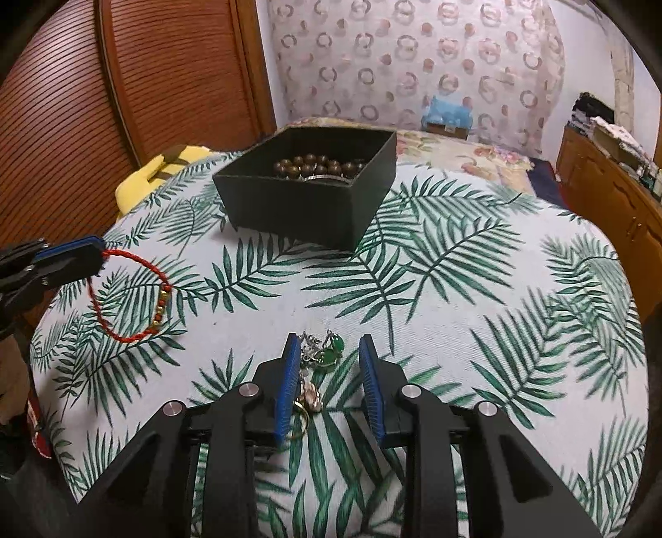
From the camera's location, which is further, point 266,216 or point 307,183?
point 266,216

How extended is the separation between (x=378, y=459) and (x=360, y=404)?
32 mm

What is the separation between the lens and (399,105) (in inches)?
63.19

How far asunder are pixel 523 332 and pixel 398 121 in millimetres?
2092

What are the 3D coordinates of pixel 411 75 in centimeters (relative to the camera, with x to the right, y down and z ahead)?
(61.2, -152.1, 138.4)

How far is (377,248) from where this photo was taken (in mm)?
192

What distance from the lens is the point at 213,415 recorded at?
6.5 centimetres

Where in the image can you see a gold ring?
(305,418)

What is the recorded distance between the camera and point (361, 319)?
153 millimetres

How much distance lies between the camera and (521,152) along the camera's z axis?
137.6cm

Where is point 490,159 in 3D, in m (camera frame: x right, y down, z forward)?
(0.749, -0.558, 0.916)

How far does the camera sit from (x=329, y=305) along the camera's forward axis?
6.41 inches

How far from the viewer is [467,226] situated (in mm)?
198

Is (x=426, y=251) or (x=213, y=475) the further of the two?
(x=426, y=251)

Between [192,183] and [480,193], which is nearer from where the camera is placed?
[480,193]

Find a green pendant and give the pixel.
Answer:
[337,346]

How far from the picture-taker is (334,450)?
0.345 feet

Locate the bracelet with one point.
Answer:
(132, 298)

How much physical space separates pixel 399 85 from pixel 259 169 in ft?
6.364

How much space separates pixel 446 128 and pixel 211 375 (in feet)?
6.349
